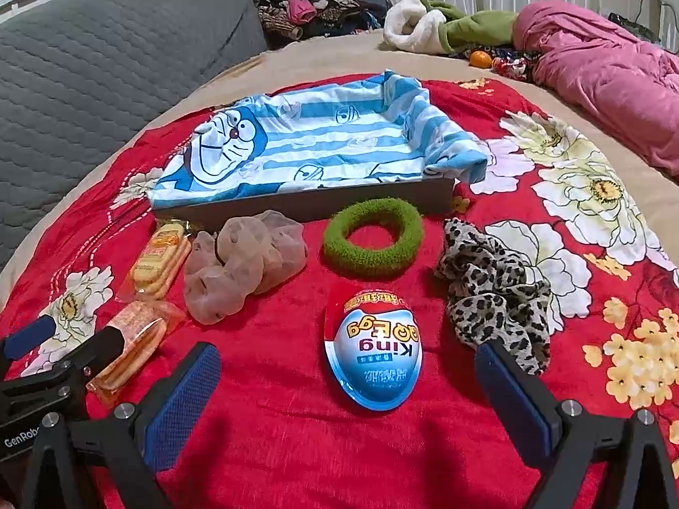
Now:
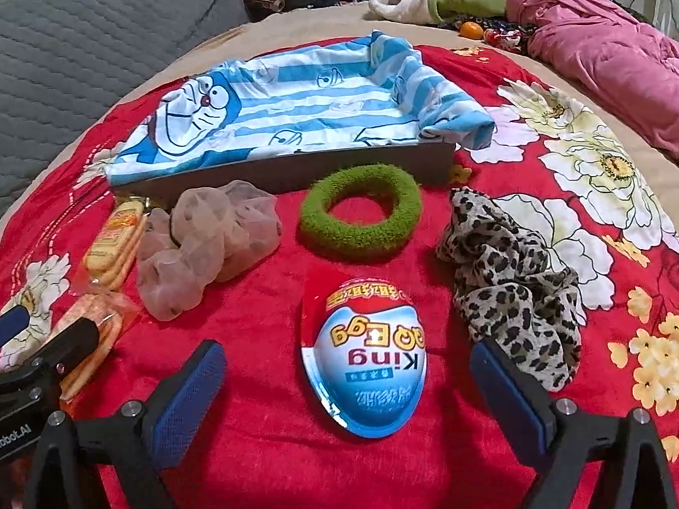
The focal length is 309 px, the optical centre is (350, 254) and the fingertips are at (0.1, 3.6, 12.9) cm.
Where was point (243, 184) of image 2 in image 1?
[275, 213]
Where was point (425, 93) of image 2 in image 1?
[431, 131]
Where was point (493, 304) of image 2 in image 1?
[474, 310]
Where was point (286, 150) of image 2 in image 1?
[310, 185]
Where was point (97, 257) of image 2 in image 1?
[143, 270]
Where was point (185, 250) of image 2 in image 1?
[230, 266]
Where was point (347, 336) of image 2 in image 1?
[358, 330]
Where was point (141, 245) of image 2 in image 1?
[187, 262]
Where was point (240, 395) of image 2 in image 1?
[272, 382]
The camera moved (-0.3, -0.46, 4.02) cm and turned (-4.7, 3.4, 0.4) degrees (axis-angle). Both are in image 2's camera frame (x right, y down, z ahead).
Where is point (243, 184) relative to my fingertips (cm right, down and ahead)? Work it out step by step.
In image 1: (275, 213)
Lens distortion: too large to triangulate
Depth by eye ≈ 19.9 cm
Right of the camera ≈ -7.3 cm
Down from the camera ≈ -4.8 cm
From the fingertips = (right, down, depth) - fingertips = (-7.3, -4.8, 19.9) - (0.1, 3.6, 12.9) = (-7.4, -8.4, 7.0) cm
Between the fingers? no
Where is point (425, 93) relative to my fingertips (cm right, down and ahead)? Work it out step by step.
In image 1: (431, 131)
Lens distortion: too large to triangulate
Depth by eye ≈ 24.8 cm
Right of the camera ≈ 6.9 cm
Down from the camera ≈ -14.7 cm
From the fingertips = (right, down, depth) - fingertips = (6.9, -14.7, 24.8) - (0.1, 3.6, 12.9) = (6.8, -18.3, 11.9) cm
Between the fingers? no
